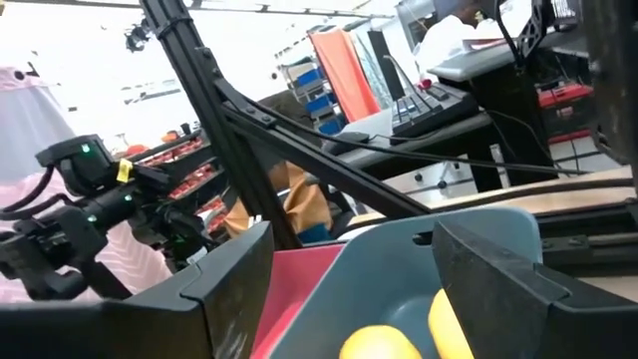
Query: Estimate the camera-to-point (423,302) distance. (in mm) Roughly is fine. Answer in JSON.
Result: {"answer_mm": 293}
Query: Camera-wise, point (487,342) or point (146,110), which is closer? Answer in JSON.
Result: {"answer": "point (487,342)"}
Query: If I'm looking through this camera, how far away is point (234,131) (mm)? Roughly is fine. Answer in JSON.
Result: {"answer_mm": 352}
